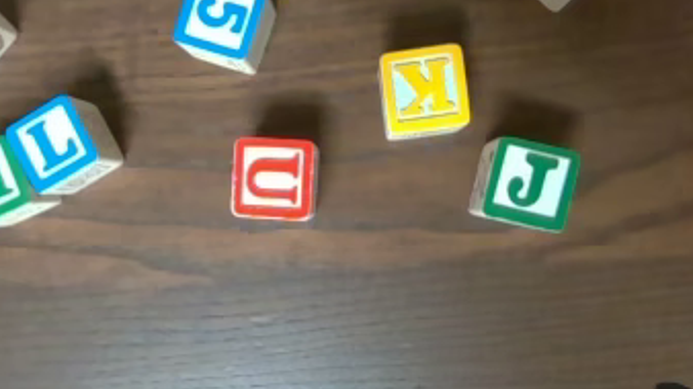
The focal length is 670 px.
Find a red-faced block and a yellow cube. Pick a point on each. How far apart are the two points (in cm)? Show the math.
Red-faced block: at (273, 193), depth ≈ 25.2 cm
Yellow cube: at (423, 74), depth ≈ 24.4 cm
Difference in the image plane ≈ 7.0 cm
Depth difference = 25.2 - 24.4 = 0.8 cm
Total distance = √(difference in the image plane² + depth difference²) = √(7.0² + 0.8²) = 7.0 cm
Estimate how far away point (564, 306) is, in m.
0.270
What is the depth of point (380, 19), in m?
0.275
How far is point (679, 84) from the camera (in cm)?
26.2
